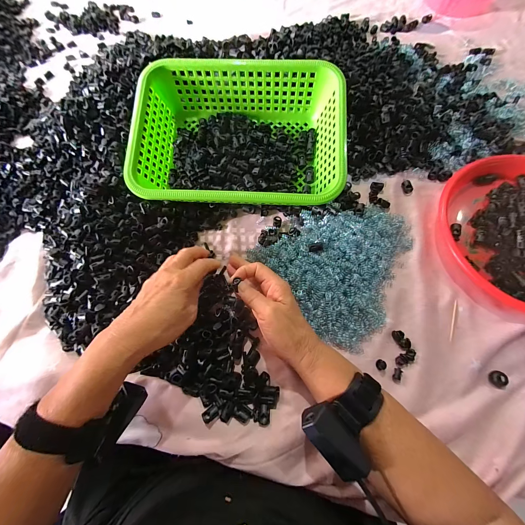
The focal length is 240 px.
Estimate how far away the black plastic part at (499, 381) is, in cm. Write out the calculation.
Edge pixels: (488, 379), (508, 379)
True span ≈ 2.6 cm
Apparent span = 508 - 488 = 20 px
Distance = focal length × true span / apparent span = 240 × 2.6 / 20 = 31.2 cm
